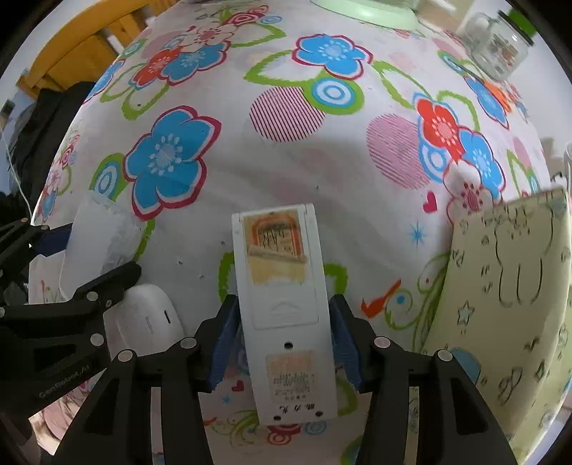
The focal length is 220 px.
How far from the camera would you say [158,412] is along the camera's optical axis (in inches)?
4.06

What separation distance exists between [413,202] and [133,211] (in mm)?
182

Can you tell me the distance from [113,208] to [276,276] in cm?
12.9

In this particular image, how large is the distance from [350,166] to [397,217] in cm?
4.1

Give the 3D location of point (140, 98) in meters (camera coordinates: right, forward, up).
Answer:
(-0.132, 0.135, 0.133)

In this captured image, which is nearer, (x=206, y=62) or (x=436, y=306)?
(x=436, y=306)

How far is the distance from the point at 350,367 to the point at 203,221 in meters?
0.105

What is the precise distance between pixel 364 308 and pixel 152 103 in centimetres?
22.2

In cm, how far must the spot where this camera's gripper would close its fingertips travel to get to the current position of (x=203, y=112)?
14.4

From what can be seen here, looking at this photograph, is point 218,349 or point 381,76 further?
point 381,76

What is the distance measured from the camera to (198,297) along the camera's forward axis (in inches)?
4.53

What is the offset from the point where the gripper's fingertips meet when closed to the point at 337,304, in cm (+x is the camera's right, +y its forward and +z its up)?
(2.4, -2.8, 0.8)

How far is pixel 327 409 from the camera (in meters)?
0.086

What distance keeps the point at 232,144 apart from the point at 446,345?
6.75 inches

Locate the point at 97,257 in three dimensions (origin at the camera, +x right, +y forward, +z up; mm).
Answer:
(-138, 120, -9)

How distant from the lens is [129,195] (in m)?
0.124

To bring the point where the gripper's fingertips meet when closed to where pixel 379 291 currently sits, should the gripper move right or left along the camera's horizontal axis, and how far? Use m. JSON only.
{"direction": "right", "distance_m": 0.052}

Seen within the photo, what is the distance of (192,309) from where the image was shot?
114 millimetres

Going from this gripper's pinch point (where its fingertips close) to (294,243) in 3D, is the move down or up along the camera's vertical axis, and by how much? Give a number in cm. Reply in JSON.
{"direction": "up", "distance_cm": 3.7}

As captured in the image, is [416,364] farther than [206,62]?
No

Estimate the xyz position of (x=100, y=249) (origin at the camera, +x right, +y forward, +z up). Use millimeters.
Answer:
(-135, 120, -3)

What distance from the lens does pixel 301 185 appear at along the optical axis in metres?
0.121

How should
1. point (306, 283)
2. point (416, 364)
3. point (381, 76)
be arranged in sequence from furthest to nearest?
point (381, 76) > point (306, 283) > point (416, 364)

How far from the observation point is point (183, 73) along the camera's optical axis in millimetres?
137

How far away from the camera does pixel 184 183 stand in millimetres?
123

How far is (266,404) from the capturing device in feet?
0.286

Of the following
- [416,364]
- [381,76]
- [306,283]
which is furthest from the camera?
[381,76]
